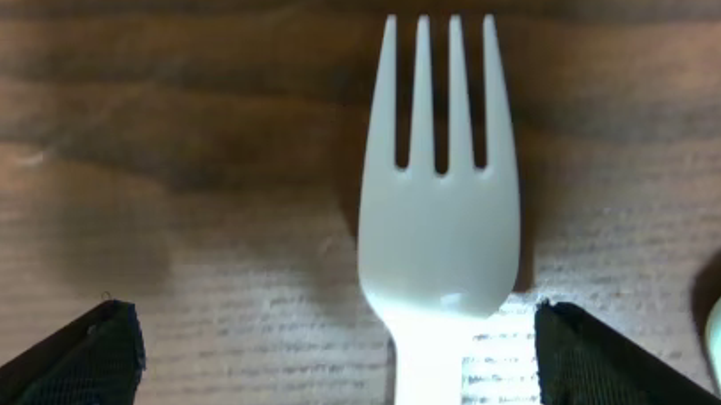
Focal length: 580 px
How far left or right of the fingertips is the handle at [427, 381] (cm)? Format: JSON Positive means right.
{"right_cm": 1.9}
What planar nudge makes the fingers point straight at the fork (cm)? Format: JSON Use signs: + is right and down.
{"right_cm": 1.9, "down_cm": -1.7}
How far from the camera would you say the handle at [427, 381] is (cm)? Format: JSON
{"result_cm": 11.0}
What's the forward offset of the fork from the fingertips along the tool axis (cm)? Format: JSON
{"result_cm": 0.8}
